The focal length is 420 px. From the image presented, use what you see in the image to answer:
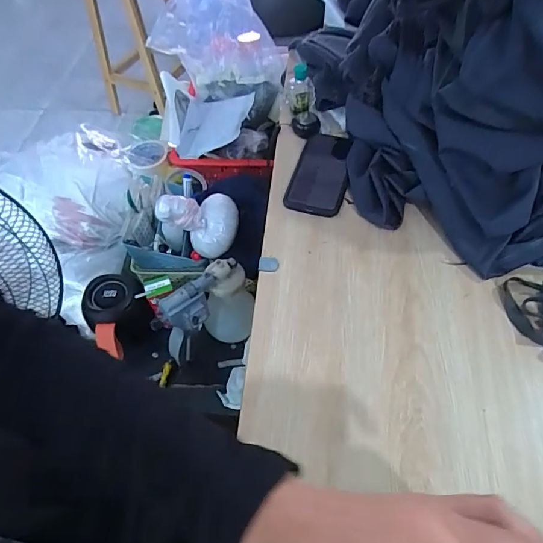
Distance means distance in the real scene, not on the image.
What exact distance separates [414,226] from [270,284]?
205 millimetres

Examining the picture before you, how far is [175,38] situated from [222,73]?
165 mm

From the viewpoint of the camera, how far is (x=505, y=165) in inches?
18.97

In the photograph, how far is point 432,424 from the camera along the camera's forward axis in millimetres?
395

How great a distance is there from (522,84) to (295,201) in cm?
28.5

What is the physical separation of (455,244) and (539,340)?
146 mm

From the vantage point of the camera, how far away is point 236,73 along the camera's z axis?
1.083 meters

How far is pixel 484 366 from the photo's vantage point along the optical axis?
16.74 inches

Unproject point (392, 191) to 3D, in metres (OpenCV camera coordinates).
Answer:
(0.160, -0.104, 0.544)

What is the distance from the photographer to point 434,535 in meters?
0.173

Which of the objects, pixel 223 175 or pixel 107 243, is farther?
pixel 107 243

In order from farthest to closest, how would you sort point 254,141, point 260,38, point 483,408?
point 260,38 > point 254,141 > point 483,408

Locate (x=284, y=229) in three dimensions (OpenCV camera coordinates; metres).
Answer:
(0.018, -0.055, 0.545)

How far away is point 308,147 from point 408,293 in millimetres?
280

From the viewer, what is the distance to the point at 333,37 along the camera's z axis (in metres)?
0.767

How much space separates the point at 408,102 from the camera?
21.31 inches

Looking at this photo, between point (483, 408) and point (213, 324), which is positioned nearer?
point (483, 408)

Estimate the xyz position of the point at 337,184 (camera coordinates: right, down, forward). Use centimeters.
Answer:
(9.4, -12.2, 58.5)

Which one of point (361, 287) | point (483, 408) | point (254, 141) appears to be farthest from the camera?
point (254, 141)

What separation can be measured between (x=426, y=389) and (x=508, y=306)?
150mm

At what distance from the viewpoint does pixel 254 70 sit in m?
1.076

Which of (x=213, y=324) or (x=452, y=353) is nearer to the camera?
(x=452, y=353)

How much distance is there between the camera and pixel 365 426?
1.299 feet
